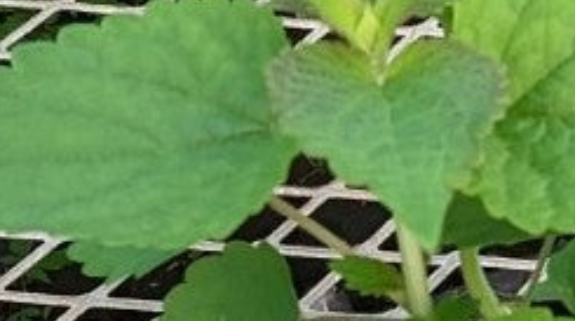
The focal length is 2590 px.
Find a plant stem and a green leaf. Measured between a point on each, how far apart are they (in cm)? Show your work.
Plant stem: at (414, 275), depth ≈ 52.8 cm
Green leaf: at (111, 132), depth ≈ 47.6 cm
Difference across the image ≈ 6.1 cm
Depth difference = 52.8 - 47.6 = 5.2 cm
Total distance = √(difference across the image² + depth difference²) = √(6.1² + 5.2²) = 8.0 cm
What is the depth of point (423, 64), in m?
0.474
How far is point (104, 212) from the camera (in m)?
0.463
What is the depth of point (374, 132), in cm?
45.9
